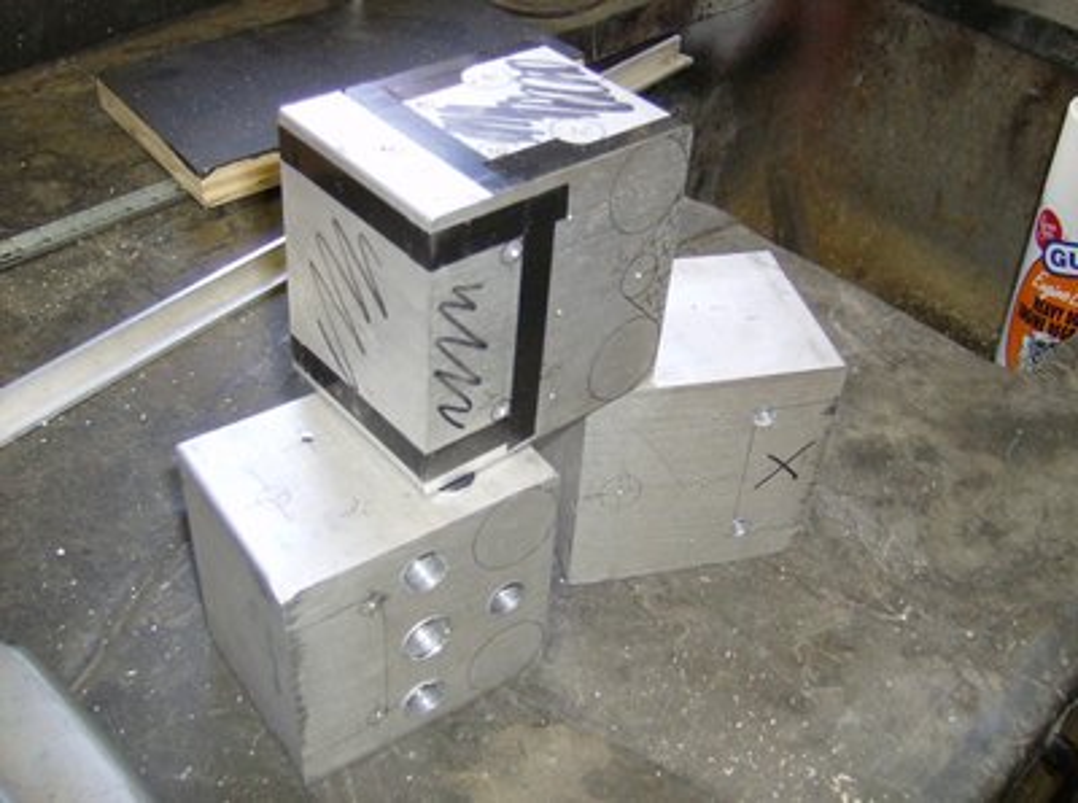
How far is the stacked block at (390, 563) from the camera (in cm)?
58.1
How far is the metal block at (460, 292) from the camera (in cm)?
54.5
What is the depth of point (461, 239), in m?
0.491
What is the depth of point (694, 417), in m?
0.626
